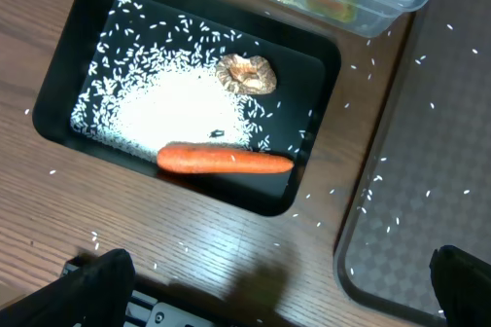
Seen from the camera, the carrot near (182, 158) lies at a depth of 32 centimetres.
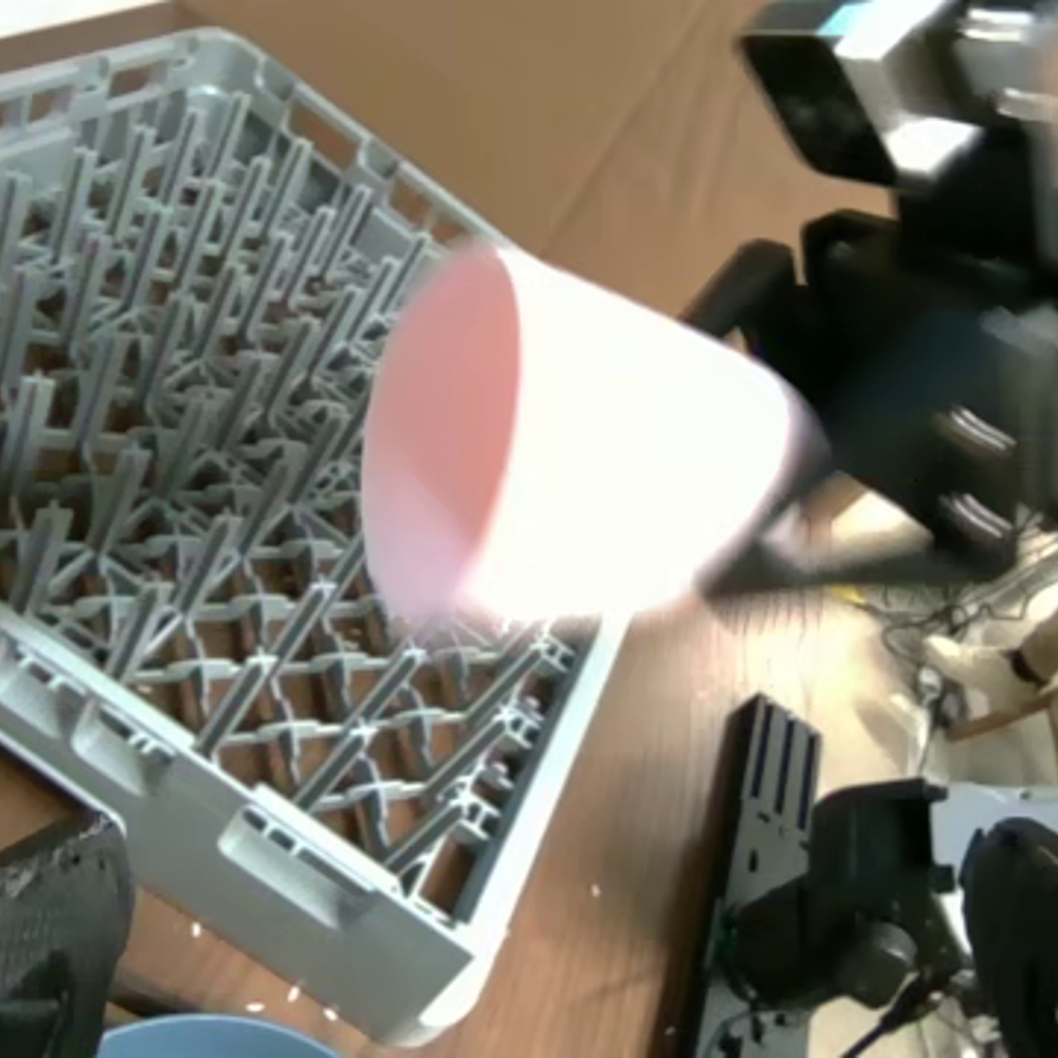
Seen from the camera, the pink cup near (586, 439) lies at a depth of 17 centimetres.
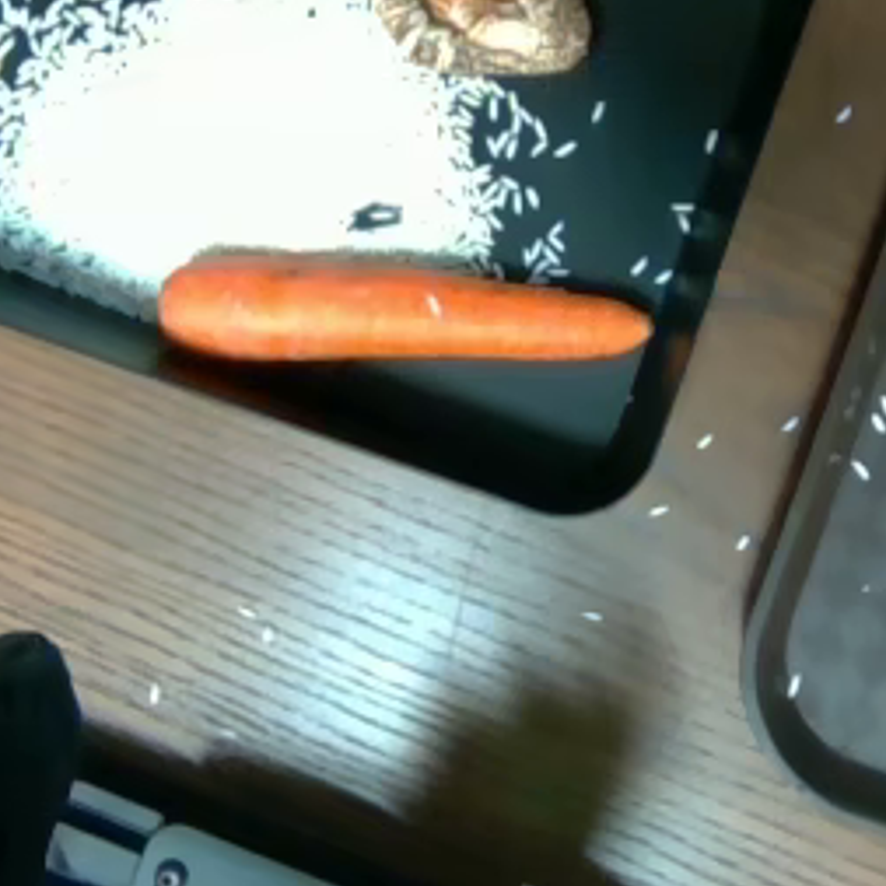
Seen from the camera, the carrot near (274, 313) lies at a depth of 32 centimetres.
